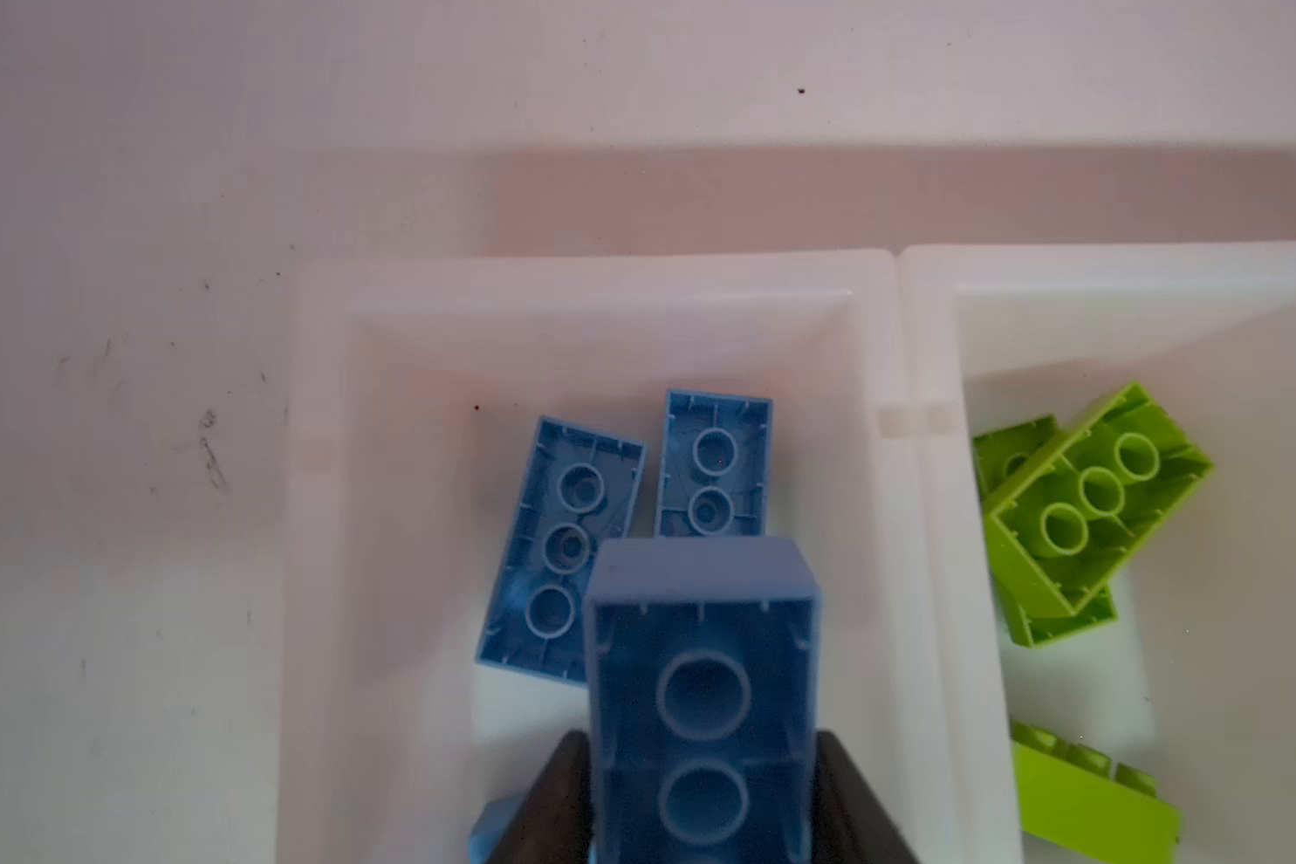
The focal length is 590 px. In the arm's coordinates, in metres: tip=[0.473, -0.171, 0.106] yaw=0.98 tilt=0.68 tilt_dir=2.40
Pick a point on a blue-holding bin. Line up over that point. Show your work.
Blue-holding bin: at (590, 273)
Where the gripper would land: (694, 775)
Gap right in the image ≈ -0.020 m
Gap up in the image ≈ 0.085 m
Image right, in the arm's axes = (cos(yaw), sin(yaw)) = (cos(0.98), sin(0.98)) = (0.557, 0.830)
Image up, in the arm's axes = (-sin(yaw), cos(yaw)) = (-0.830, 0.557)
Move = gap right · image right + gap up · image up = -0.020 · (0.557, 0.830) + 0.085 · (-0.830, 0.557) = (-0.082, 0.031) m
Goal = tip + move = (0.473, -0.171) + (-0.082, 0.031) = (0.391, -0.140) m
Distance to move = √((-0.082)² + 0.031²) = 0.088 m
Lined up to begin with (within 0.02 m)? 0.088 ≥ 0.02, so no
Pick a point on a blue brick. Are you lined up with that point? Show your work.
Blue brick: at (703, 648)
Where the gripper would land: (694, 775)
Gap right in the image ≈ -0.002 m
Gap up in the image ≈ 0.021 m
Image right, in the arm's axes = (cos(yaw), sin(yaw)) = (cos(0.98), sin(0.98)) = (0.557, 0.830)
Image up, in the arm's axes = (-sin(yaw), cos(yaw)) = (-0.830, 0.557)
Move = gap right · image right + gap up · image up = -0.002 · (0.557, 0.830) + 0.021 · (-0.830, 0.557) = (-0.019, 0.010) m
Goal = tip + move = (0.473, -0.171) + (-0.019, 0.010) = (0.454, -0.161) m
Distance to move = √((-0.019)² + 0.010²) = 0.021 m
Lined up (within 0.02 m)? 0.021 ≥ 0.02, so no
